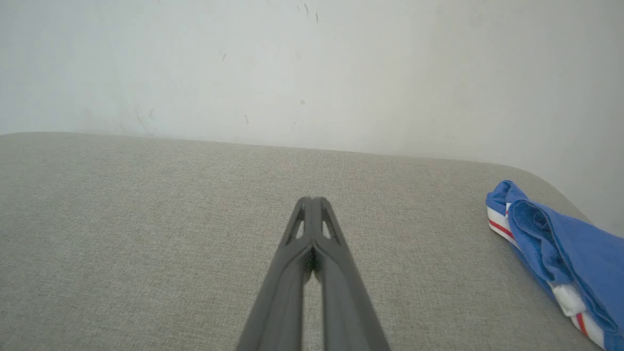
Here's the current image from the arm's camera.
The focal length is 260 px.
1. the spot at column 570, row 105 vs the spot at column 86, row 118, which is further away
The spot at column 86, row 118.
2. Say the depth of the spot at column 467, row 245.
Approx. 27.4 centimetres.
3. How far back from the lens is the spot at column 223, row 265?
Approx. 23.9 centimetres.
